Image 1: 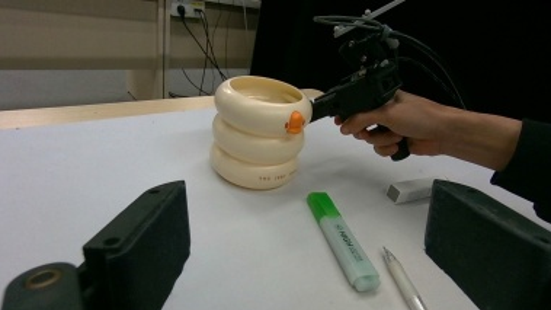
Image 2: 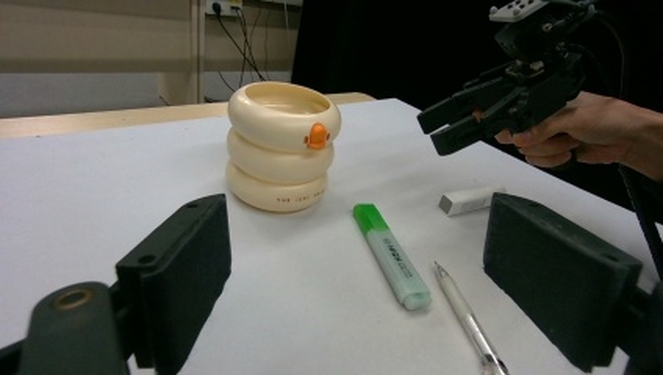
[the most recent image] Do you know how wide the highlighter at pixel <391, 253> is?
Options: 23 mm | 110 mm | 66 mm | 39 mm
23 mm

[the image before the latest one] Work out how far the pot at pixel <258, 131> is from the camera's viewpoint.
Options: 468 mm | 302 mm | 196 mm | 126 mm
302 mm

